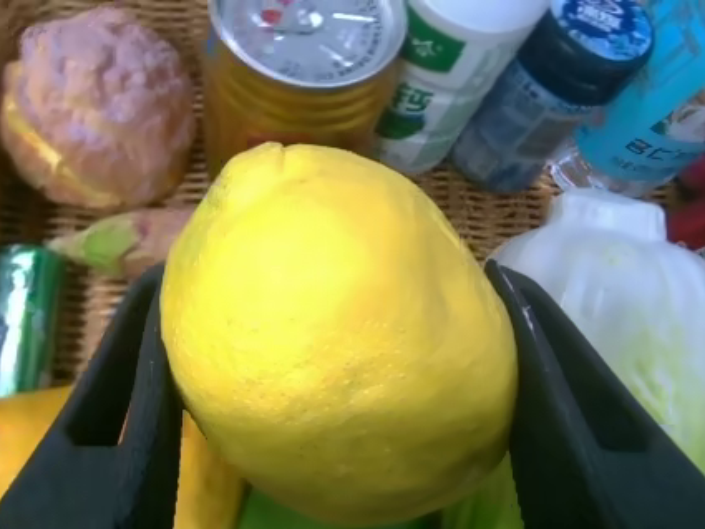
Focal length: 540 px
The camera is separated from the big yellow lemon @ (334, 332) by 8.3 centimeters.
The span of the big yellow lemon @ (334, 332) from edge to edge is 7.6 centimeters.
